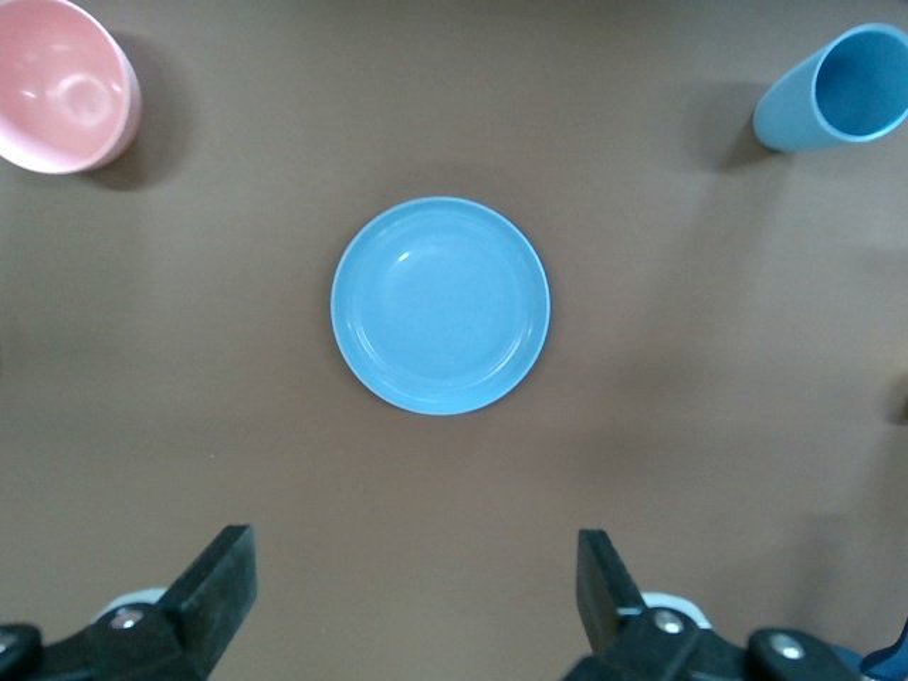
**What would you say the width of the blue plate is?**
The real width of the blue plate is roughly 7.9 inches.

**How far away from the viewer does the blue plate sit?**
The range from the camera to the blue plate is 20.4 inches.

